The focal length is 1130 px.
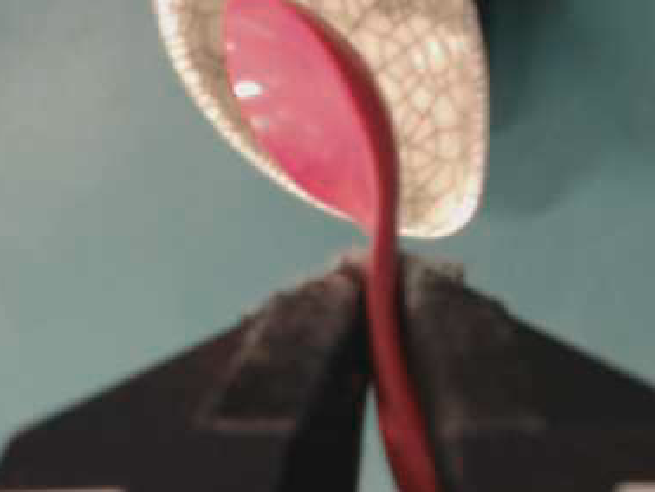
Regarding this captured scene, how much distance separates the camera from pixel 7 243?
293mm

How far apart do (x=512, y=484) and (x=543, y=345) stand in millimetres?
32

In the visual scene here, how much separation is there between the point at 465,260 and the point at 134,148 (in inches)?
3.34

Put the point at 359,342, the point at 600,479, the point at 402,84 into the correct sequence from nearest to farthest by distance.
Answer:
the point at 600,479 → the point at 359,342 → the point at 402,84

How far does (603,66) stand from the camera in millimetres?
241

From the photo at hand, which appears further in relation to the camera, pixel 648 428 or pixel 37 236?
pixel 37 236

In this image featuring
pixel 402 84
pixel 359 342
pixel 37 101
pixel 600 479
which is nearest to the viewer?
pixel 600 479

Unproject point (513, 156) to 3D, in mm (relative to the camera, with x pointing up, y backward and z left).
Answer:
(20, -251, -42)

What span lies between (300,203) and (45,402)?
0.298 feet

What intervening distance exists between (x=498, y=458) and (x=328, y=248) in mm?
179

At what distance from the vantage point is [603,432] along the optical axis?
0.09 metres

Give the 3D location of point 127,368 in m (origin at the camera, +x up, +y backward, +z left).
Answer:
(-0.031, -0.291, 0.051)

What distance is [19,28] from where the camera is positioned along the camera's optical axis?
10.93 inches

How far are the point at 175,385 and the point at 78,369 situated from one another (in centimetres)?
19.9

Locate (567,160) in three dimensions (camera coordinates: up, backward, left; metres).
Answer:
(0.019, -0.247, -0.053)

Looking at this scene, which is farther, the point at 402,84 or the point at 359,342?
the point at 402,84

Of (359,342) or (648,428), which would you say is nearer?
(648,428)

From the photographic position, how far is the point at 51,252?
29.0cm

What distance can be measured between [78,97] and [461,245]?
0.10 metres

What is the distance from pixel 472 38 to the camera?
224 mm

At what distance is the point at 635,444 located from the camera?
0.09 m

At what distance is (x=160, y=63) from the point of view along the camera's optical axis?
0.27 m

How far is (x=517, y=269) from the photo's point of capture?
0.26 m
